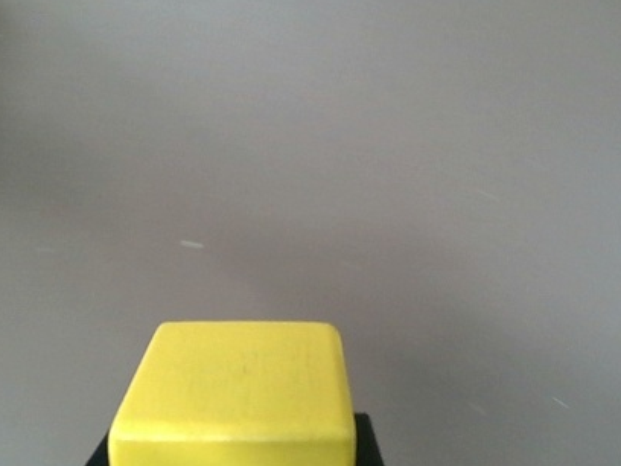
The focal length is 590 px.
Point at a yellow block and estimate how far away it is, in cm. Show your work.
Position in the image: (230, 448)
Opposite edges: (110, 458), (352, 458)
Apparent span = 352 − 110 = 242 px
Actual span ≈ 4.9 cm
Distance = focal length × actual span ÷ apparent span = 590 × 4.9 ÷ 242 = 11.9 cm
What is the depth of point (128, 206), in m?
0.391
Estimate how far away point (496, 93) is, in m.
0.354
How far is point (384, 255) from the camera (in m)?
0.381
